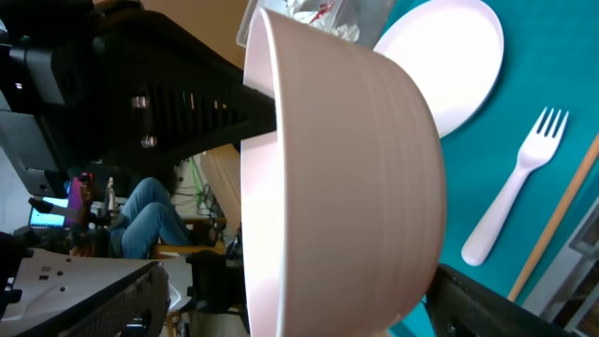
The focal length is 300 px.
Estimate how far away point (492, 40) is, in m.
0.314
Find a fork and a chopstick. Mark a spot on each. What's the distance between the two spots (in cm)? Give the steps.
Fork: pixel (541, 141), depth ≈ 26.7 cm
Chopstick: pixel (587, 163), depth ≈ 24.4 cm
Offset in the image plane ≈ 2.6 cm
Depth offset = 26.7 − 24.4 = 2.3 cm
Total distance = √(offset in the image plane² + depth offset²) = √(2.6² + 2.3²) = 3.5 cm
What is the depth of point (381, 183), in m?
0.074
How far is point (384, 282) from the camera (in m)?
0.079
